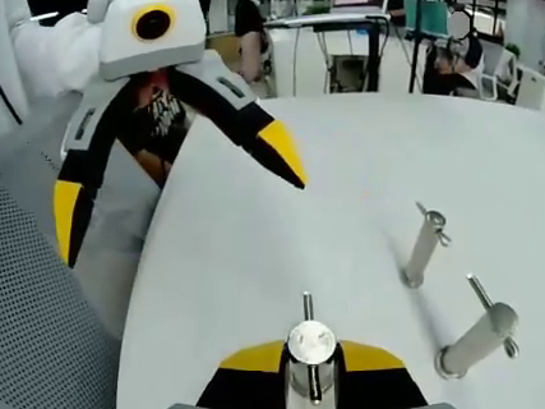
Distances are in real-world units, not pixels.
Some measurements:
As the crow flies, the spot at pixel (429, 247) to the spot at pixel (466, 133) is 350mm.
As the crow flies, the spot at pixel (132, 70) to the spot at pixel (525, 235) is 381mm.
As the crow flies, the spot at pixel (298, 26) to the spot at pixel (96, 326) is 625mm.
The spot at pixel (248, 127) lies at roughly 178mm from the camera.
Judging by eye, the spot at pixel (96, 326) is 177mm from the camera.
